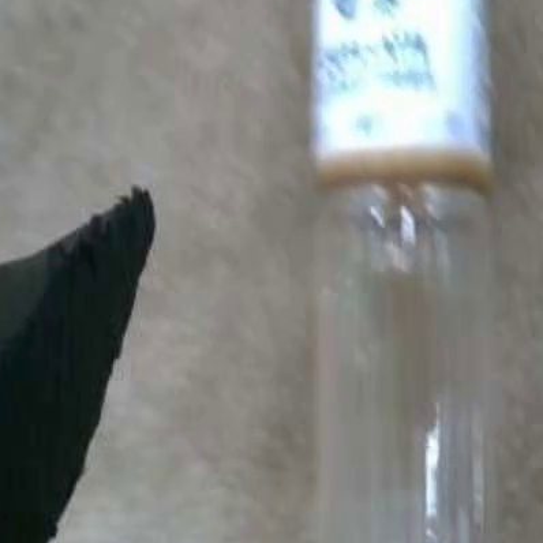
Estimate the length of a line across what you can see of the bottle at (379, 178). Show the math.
Actual size ≈ 5.6 cm
Endpoints: (318, 179), (491, 178)
Size in the image = √((491 − 318)² + (179 − 178)²) = 173 px
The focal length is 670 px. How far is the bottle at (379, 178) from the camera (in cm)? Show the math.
Depth = focal length × actual size / size in the image = 670 × 5.6 / 173 = 21.7 cm
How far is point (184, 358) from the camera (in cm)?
25.5
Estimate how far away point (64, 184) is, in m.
0.262
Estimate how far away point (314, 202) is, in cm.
25.7
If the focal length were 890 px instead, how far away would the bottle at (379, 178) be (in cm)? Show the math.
Depth = focal length × actual size / size in the image = 890 × 5.6 / 173 = 28.8 cm
